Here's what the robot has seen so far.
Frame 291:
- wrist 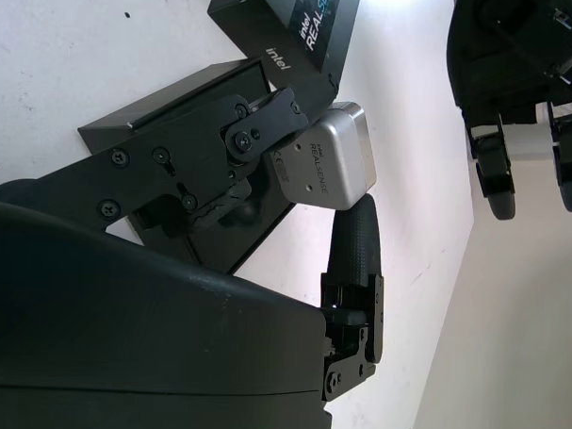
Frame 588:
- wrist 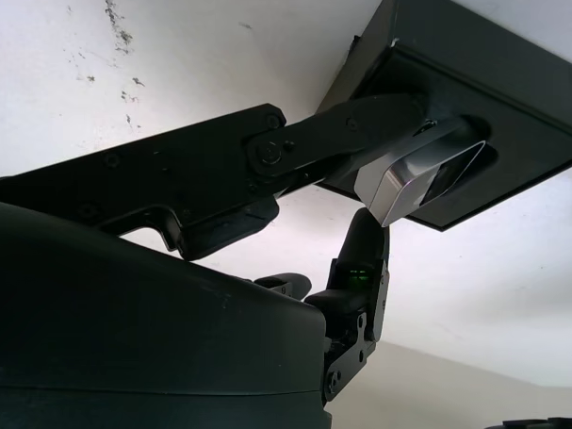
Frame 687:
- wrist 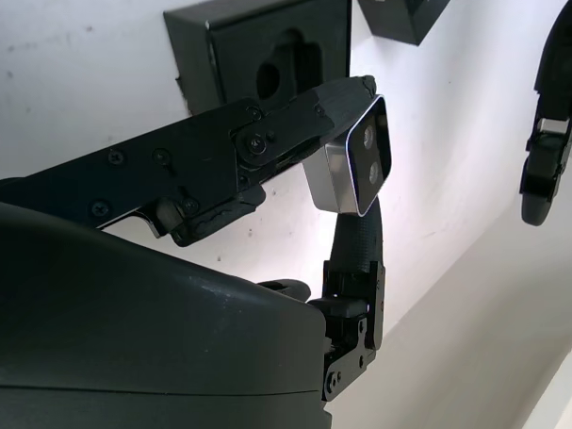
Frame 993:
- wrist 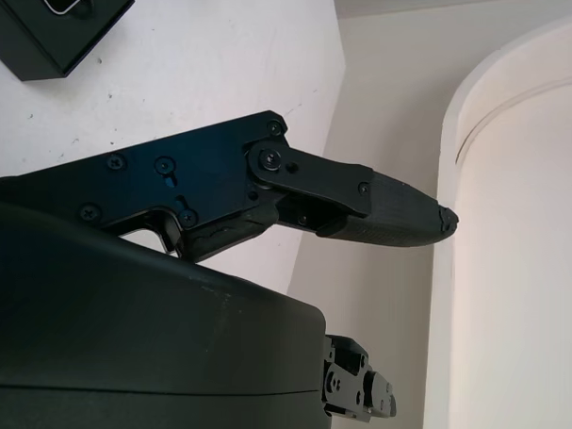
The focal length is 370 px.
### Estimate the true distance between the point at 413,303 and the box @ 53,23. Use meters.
0.777

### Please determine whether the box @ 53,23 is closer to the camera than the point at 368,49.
Yes.

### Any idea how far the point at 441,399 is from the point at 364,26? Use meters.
1.195

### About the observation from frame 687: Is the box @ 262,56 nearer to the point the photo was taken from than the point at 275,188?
Yes.

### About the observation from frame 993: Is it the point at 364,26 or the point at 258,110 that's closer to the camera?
point at 258,110

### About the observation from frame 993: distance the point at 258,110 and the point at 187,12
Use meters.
0.172

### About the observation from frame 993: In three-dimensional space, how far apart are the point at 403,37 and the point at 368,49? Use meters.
0.119

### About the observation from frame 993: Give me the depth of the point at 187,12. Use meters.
0.365

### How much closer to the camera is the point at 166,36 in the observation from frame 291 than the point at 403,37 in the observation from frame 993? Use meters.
1.005

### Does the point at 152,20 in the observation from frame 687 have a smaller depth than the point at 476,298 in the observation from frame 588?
Yes.

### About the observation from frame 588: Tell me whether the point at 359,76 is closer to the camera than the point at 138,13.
Yes.

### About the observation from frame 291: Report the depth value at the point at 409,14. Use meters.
0.461

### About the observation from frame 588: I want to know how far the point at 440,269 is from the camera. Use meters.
0.343

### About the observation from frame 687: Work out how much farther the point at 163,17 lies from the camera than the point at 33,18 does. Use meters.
0.029

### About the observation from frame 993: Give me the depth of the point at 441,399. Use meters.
0.529

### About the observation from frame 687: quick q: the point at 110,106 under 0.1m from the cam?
No.

